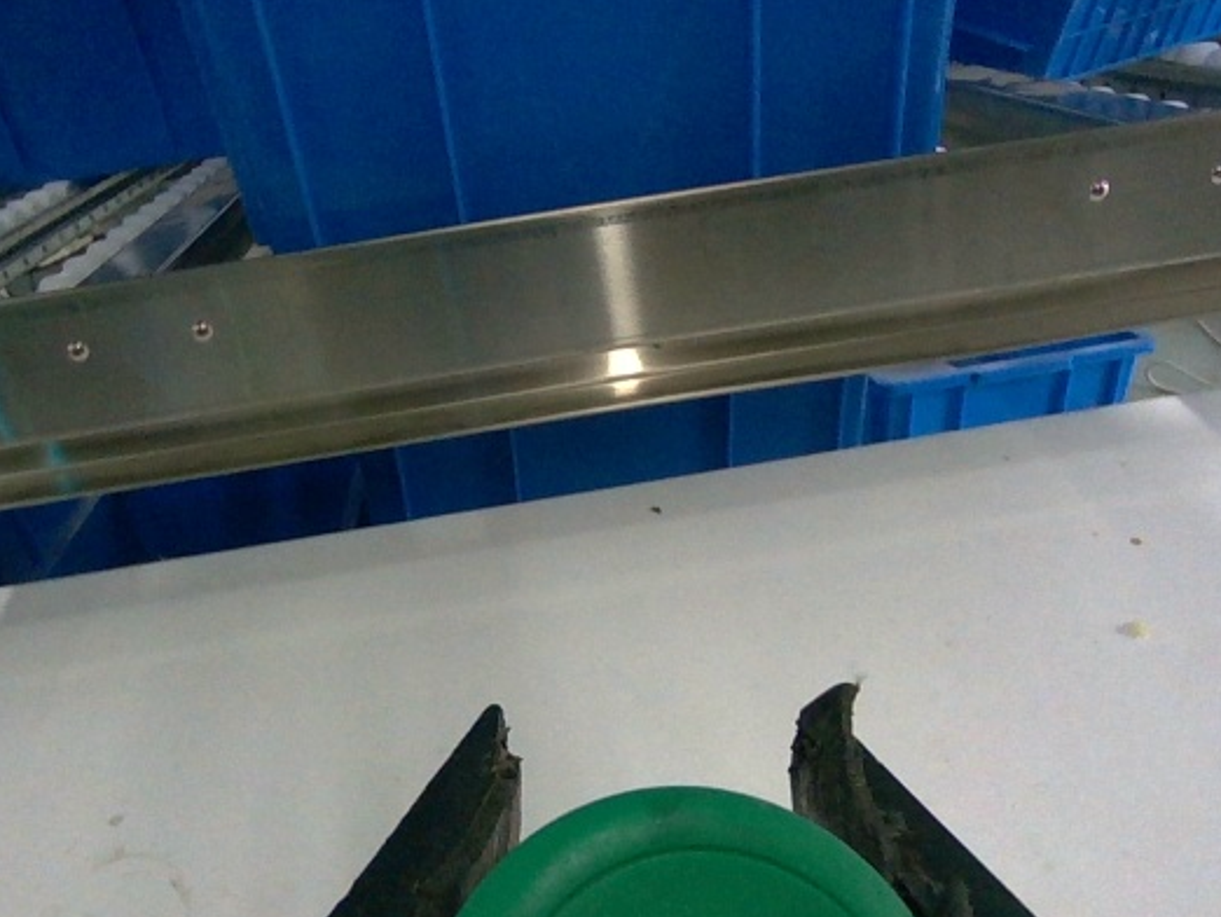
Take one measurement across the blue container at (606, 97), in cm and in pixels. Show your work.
True size ≈ 31.5 cm
Edge pixels: (214, 97), (941, 97)
Size in the image = 941 - 214 = 727 px
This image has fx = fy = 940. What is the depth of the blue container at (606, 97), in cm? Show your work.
Depth = focal length × true size / size in the image = 940 × 31.5 / 727 = 40.7 cm
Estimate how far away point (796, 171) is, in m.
0.42
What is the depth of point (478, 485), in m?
0.81
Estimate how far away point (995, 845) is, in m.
0.35
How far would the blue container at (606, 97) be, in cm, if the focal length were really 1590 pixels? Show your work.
Depth = focal length × true size / size in the image = 1590 × 31.5 / 727 = 68.9 cm
